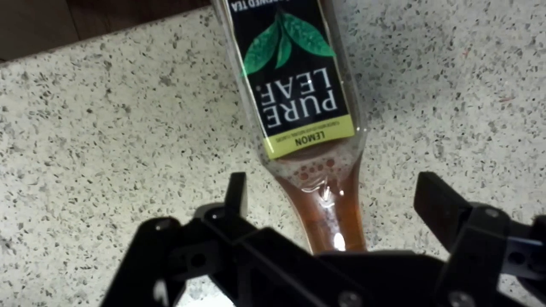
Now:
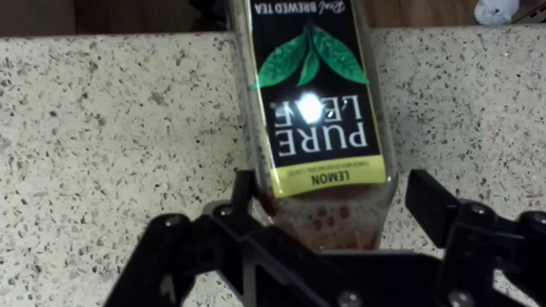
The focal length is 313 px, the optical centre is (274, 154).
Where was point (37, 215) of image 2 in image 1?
[102, 189]
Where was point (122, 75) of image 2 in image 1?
[132, 67]
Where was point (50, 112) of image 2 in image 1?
[87, 110]
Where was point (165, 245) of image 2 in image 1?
on the gripper
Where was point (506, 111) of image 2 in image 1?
[478, 25]
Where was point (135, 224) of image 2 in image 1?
[174, 184]
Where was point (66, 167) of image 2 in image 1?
[112, 150]
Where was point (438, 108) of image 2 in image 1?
[411, 36]
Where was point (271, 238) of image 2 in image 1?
on the gripper
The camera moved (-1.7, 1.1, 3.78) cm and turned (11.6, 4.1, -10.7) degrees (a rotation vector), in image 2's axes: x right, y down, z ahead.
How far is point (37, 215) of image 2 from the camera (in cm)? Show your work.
Match in image 1: (102, 189)
Lens distortion: small
Corrected for the turn = (102, 189) rotated by (-11.6, -4.1, 10.7) degrees = (55, 220)
Disparity in x = 55 - 37 = 18 px
Pixels from centre = 55 - 274 = -219 px
Depth = (focal length * move right - pixels from centre * move ahead) / disparity = (313 * (-1.7) - (-219) * 3.78) / 18 = (-532.1 - (-827.82)) / 18 = 295.72 / 18 = 16.4 cm
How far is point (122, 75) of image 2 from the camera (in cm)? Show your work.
Match in image 1: (132, 67)
Lens distortion: small
Corrected for the turn = (132, 67) rotated by (-11.6, -4.1, 10.7) degrees = (124, 104)
Disparity in y = 104 - 75 = 29 px
Pixels from centre = 104 - 154 = -50 px
Depth = (focal length * move down - pixels from centre * move ahead) / disparity = (313 * 1.1 - (-50) * 3.78) / 29 = (344.3 - (-189)) / 29 = 533.3 / 29 = 18.4 cm
